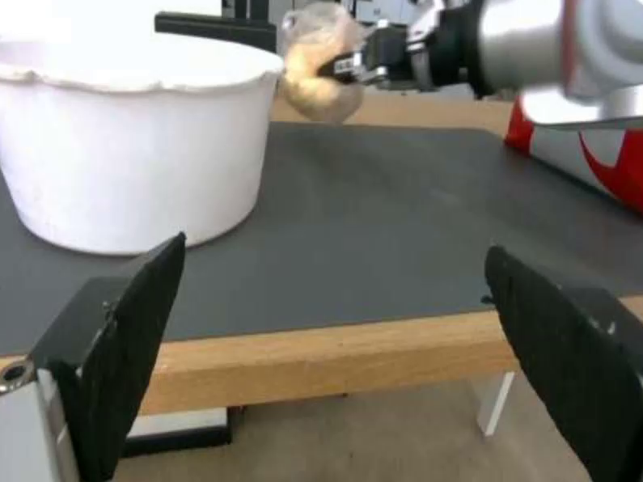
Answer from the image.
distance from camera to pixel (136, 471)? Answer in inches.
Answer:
About 39.4 in.
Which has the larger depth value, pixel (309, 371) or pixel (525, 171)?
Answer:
Pixel (525, 171) is further away.
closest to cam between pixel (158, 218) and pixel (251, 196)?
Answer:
Pixel (158, 218) is nearer the lens.
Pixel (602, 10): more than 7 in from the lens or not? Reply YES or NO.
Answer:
YES.
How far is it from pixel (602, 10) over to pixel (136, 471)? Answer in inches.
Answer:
I'd say 45.2 in.
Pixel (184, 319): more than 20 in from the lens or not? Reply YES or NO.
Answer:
NO.
